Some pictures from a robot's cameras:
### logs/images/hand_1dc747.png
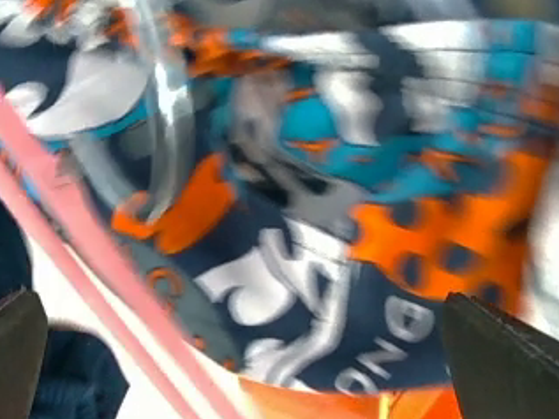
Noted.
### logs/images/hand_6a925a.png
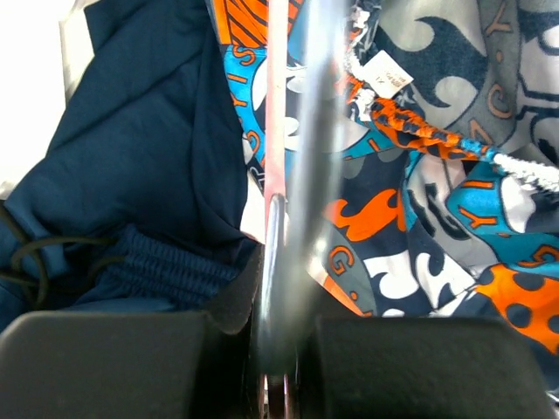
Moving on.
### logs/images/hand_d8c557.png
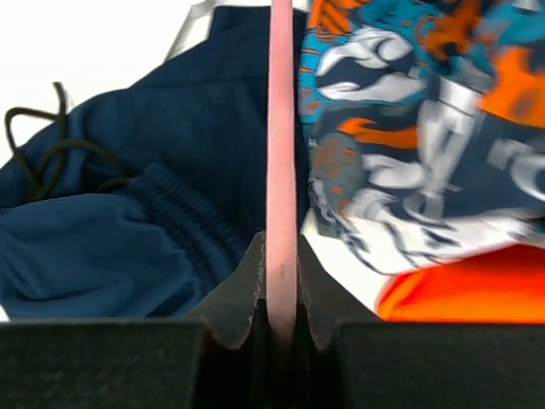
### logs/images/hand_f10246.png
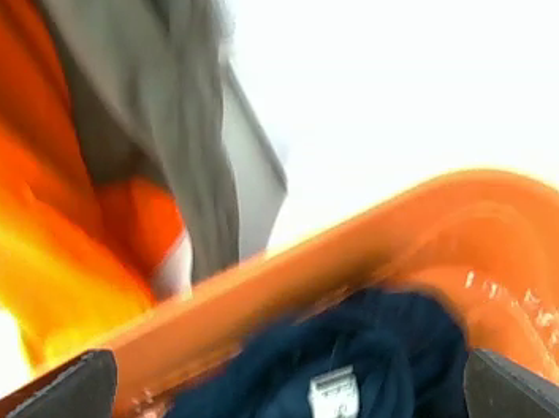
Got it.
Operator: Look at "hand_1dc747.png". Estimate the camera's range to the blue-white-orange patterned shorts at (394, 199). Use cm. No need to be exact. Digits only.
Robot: 22
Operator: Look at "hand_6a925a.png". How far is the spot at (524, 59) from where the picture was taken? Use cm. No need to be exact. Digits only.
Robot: 16
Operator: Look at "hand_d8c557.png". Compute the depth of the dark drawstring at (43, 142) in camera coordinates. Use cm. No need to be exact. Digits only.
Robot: 37
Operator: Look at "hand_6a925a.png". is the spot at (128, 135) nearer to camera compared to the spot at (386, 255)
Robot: no
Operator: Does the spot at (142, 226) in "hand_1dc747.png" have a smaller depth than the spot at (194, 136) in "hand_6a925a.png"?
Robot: yes
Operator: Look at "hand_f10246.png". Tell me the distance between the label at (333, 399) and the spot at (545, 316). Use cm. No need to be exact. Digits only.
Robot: 17
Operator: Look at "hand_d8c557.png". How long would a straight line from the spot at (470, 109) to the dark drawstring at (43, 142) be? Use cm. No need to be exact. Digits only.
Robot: 34
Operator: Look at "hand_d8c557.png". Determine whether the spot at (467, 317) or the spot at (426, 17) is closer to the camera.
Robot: spot at (426, 17)
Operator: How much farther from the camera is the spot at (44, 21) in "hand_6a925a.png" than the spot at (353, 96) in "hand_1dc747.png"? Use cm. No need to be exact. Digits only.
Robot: 5
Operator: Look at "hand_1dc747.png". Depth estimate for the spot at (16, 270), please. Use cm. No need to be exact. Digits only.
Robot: 43
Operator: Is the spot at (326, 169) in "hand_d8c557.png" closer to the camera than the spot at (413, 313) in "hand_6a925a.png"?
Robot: no
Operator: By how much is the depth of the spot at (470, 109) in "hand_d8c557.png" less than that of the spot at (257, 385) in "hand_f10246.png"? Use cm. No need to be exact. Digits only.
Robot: 23
